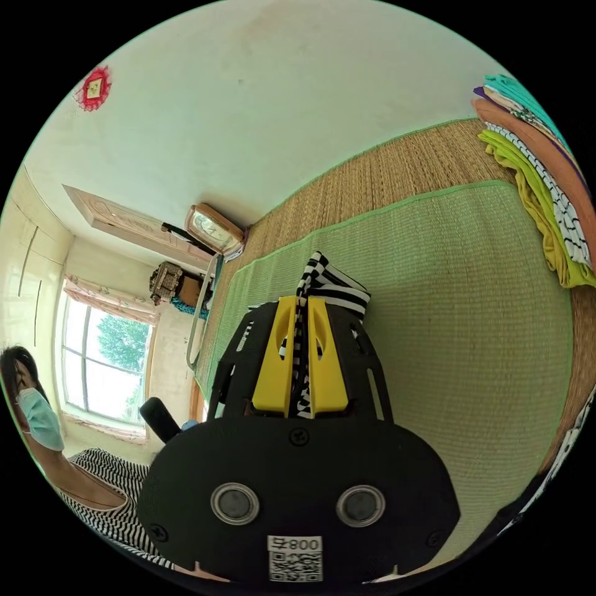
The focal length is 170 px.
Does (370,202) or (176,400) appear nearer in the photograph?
(370,202)

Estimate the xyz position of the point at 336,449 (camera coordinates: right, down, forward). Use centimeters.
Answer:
(1.1, 4.4, 4.0)

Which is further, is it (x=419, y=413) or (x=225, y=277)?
(x=225, y=277)

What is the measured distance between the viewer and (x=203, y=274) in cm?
214.1

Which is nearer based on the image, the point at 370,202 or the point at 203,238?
the point at 370,202

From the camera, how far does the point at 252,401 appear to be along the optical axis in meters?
0.059

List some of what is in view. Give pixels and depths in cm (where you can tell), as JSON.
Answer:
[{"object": "straw mat", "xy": [397, 167], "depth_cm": 28.9}, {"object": "striped shirt", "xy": [332, 282]}]

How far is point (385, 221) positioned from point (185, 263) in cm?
221.2

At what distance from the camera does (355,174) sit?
15.19 inches

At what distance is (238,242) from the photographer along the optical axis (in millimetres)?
886

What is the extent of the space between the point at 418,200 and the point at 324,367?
0.346 meters

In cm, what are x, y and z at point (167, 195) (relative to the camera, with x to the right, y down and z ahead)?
(-71.1, -57.1, 66.7)

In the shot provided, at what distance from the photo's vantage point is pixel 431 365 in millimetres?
180

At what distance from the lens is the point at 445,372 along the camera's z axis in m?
0.162

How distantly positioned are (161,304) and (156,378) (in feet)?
4.284

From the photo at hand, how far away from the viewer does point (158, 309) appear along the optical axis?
229.5 cm

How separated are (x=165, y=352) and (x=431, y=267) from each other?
3.420m

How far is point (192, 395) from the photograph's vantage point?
262.0 centimetres
